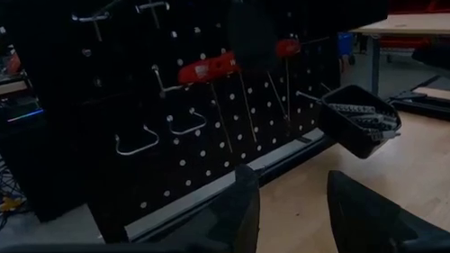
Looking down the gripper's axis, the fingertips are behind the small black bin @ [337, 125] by 33 cm.
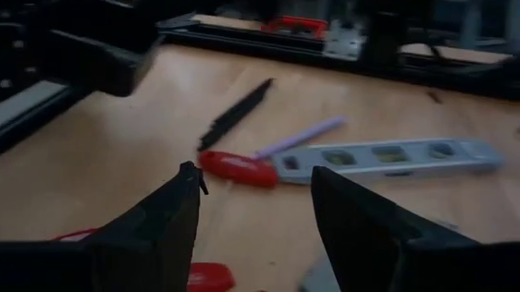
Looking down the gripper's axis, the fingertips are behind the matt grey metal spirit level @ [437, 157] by 17 cm.
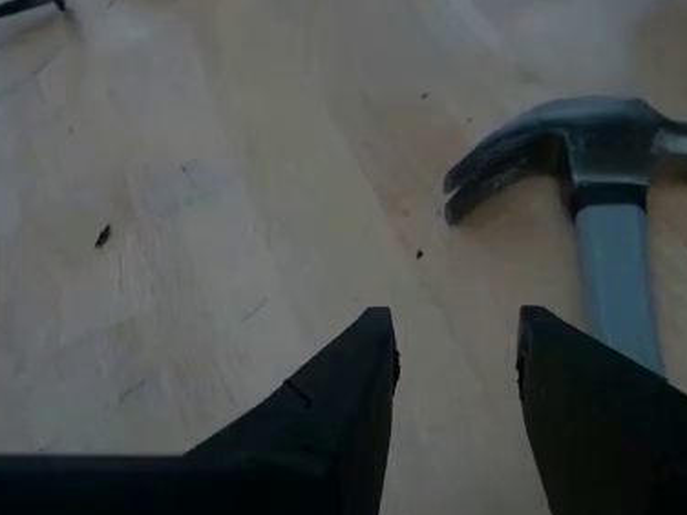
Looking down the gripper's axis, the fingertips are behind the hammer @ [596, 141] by 10 cm.
